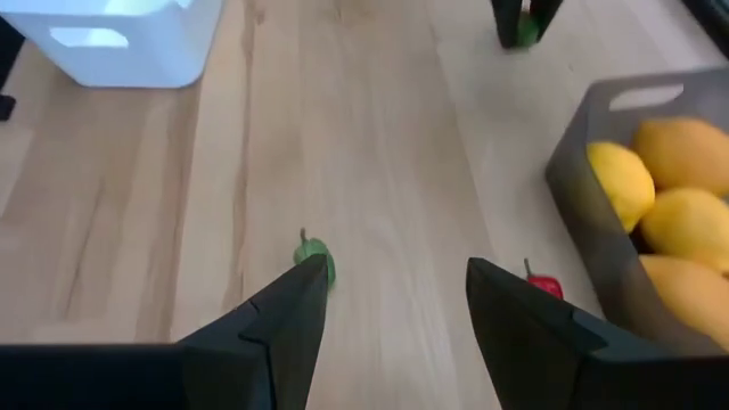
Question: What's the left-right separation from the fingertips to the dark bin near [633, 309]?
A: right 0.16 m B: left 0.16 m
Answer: A

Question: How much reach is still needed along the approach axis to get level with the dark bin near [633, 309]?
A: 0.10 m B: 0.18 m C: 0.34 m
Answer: A

